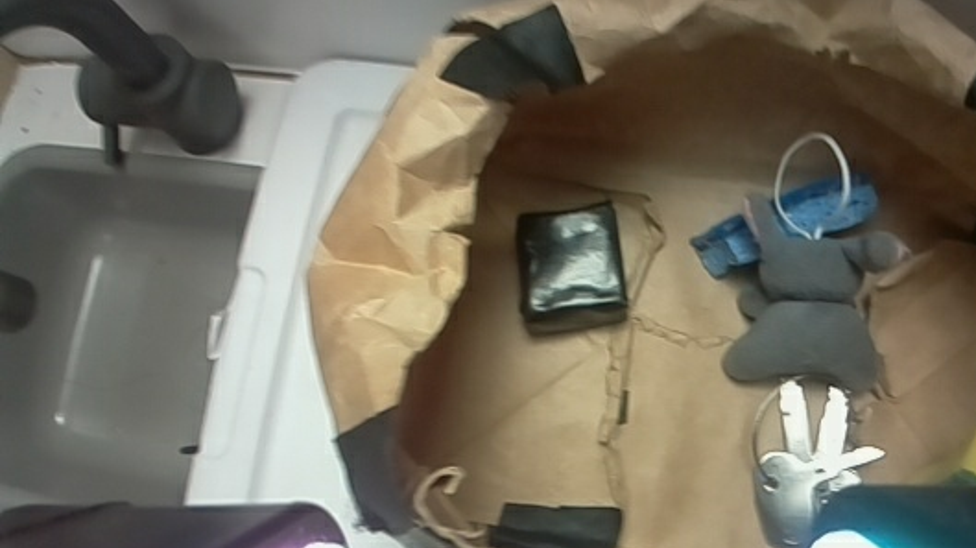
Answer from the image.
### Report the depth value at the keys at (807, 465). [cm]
24.5 cm

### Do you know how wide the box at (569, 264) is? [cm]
4.1 cm

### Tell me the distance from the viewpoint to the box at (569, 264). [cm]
23.8 cm

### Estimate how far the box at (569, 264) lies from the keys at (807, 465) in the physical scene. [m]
0.126 m

